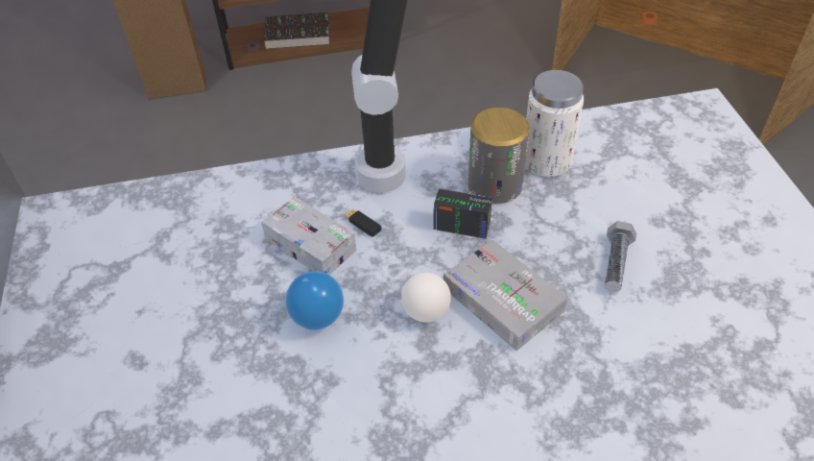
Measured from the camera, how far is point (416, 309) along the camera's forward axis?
0.834 m

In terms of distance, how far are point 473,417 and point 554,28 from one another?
7.333ft

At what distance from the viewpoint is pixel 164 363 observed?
0.839 m

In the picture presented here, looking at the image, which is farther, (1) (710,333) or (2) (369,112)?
(2) (369,112)

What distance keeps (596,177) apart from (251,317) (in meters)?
0.498

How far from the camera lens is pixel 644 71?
256.4cm

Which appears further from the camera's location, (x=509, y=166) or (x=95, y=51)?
(x=95, y=51)

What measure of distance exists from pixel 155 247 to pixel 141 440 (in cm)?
27.1

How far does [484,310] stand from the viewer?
2.780 feet

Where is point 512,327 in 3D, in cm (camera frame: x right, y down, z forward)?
(11.7, 10.7, 82.6)

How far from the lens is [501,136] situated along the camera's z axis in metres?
0.917

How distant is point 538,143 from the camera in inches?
38.61

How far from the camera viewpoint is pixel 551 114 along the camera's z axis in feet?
3.080

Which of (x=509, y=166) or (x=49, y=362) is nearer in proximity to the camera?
(x=49, y=362)

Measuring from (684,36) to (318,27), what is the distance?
132.6cm

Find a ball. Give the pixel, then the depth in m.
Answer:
[425, 297], 0.828 m

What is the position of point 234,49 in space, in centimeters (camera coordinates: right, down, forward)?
(-62.2, -65.3, 268.6)

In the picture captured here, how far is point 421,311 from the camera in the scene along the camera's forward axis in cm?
83.2
